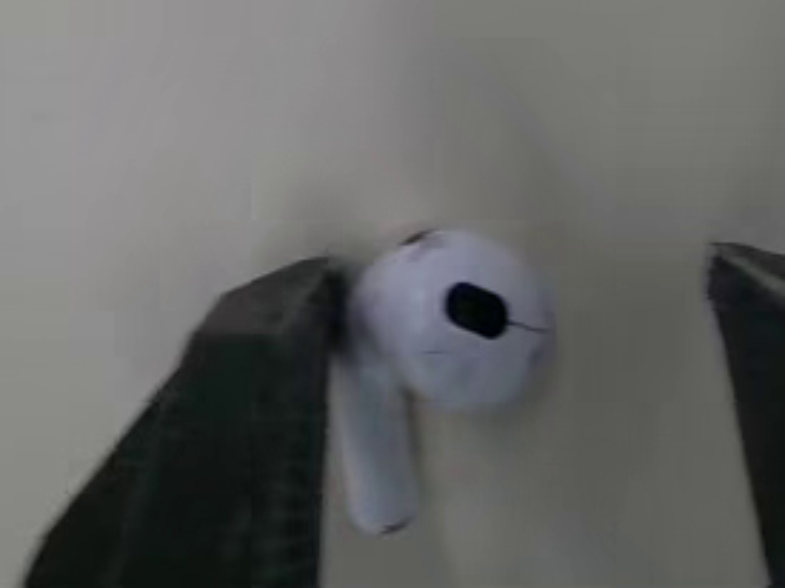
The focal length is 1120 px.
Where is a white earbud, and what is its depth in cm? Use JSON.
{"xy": [449, 323], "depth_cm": 9.8}
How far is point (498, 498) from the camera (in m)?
0.107
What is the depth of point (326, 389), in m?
0.084
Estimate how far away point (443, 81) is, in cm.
10.1
